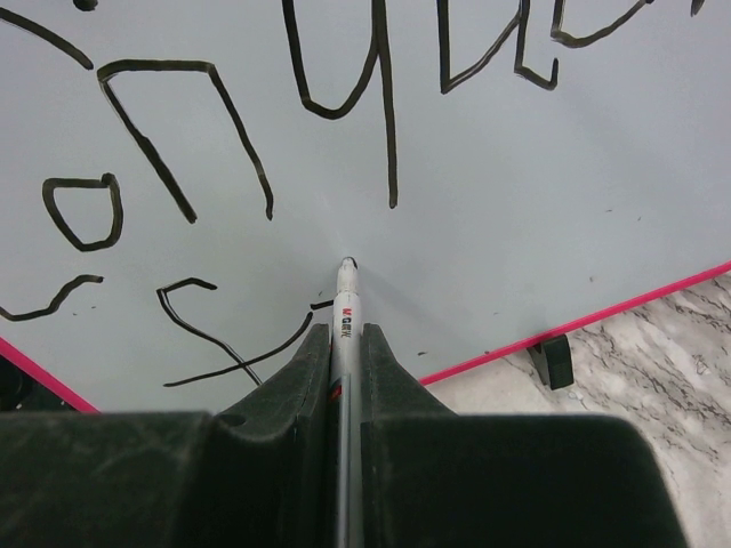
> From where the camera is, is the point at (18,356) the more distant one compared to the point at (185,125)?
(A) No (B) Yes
B
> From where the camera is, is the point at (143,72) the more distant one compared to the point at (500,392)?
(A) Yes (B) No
B
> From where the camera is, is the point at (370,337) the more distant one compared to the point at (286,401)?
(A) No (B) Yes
B
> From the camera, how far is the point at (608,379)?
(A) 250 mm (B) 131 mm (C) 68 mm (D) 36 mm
A
